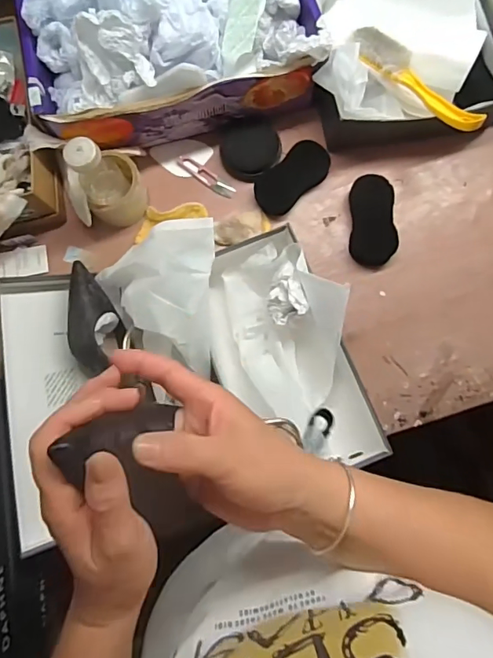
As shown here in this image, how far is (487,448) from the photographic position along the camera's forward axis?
1.170 meters

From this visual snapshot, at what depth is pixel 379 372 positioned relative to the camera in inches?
26.11

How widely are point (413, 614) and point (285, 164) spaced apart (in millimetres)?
546

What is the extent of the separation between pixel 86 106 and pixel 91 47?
0.249 ft

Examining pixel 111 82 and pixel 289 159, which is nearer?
pixel 111 82

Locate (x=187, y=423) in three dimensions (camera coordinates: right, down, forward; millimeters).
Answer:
(-40, 57, 334)

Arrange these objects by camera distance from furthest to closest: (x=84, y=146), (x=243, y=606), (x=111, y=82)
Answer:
(x=111, y=82), (x=84, y=146), (x=243, y=606)

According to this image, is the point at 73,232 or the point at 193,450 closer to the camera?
the point at 193,450

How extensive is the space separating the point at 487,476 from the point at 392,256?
2.432 feet

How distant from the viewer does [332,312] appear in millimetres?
564

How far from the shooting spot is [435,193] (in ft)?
2.198

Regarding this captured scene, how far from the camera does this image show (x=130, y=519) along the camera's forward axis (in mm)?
289

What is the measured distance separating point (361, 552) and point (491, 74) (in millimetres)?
653

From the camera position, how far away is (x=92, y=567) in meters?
0.291

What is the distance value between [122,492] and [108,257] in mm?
474

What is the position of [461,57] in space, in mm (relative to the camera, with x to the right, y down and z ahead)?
(314, -396, 612)

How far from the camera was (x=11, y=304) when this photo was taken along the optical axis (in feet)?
1.859

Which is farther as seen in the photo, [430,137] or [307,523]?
[430,137]

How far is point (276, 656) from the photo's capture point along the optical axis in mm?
281

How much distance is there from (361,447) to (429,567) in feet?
0.984

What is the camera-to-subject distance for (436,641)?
0.261 metres

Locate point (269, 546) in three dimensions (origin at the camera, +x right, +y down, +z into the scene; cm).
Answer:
(1.8, 16.4, 41.9)

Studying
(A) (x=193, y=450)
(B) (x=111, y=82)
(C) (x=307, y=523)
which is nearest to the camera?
(A) (x=193, y=450)
